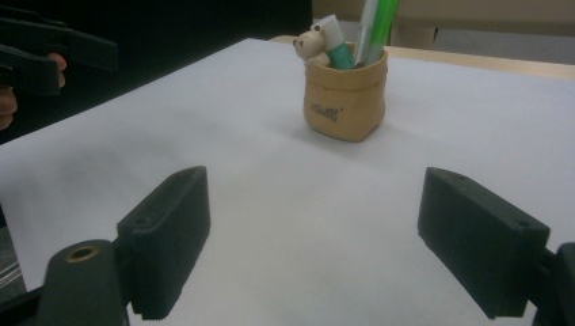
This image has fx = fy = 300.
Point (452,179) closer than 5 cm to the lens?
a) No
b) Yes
a)
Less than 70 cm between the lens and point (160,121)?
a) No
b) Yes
b)
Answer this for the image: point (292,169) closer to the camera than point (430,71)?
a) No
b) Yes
b)
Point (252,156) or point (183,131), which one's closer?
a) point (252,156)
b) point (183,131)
a)
